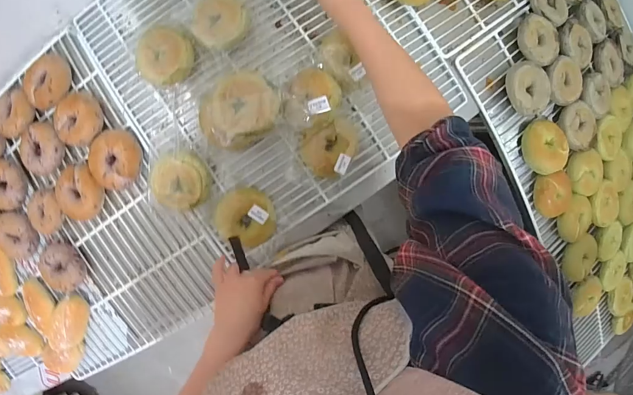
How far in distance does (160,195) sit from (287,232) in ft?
0.722

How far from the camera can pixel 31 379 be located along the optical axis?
0.626m

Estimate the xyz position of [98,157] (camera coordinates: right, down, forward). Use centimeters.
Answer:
(-35.3, -6.2, 53.6)

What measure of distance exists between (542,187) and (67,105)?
0.906 meters

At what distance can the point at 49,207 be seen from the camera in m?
0.545

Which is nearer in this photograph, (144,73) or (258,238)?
(144,73)

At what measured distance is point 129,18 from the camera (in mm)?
550

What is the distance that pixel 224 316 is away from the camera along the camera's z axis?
1.486 ft

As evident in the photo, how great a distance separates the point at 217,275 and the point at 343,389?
29.8 centimetres

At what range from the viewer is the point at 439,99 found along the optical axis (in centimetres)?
38.2

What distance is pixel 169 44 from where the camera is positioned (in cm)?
53.0

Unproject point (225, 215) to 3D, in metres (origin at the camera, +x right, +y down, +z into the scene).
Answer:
(-0.143, 0.030, 0.576)

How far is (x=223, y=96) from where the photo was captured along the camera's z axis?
51.0 centimetres

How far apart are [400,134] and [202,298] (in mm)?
467

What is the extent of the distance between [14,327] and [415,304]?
78.3cm

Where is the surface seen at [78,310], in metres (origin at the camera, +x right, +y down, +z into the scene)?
(-0.438, 0.227, 0.580)

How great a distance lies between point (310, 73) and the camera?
21.49 inches

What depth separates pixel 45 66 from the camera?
0.507 metres

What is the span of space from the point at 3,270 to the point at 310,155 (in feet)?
2.128
